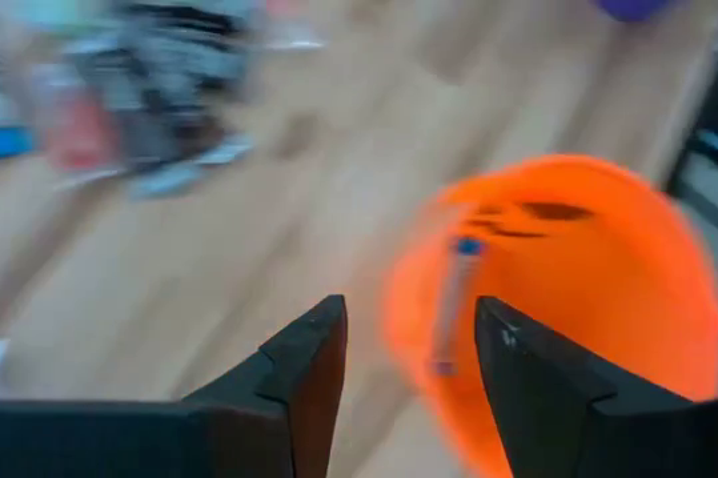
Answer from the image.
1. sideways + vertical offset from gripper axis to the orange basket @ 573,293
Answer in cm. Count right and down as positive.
10.6, 5.9
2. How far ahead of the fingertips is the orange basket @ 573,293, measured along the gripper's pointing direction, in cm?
13.2
